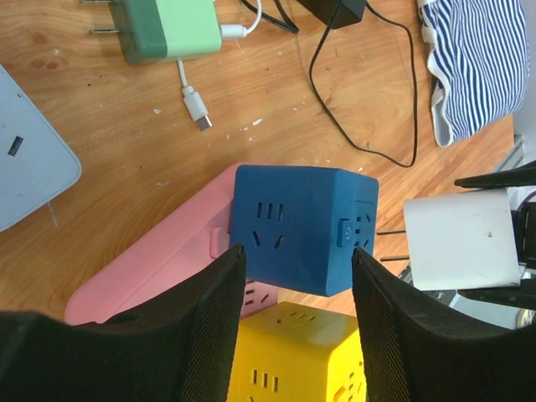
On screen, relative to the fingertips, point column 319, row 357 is lower.
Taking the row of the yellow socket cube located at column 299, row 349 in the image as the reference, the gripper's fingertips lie above it.
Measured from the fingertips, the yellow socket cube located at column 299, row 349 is 5.4 cm away.
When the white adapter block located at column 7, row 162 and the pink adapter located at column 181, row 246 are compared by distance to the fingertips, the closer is the pink adapter.
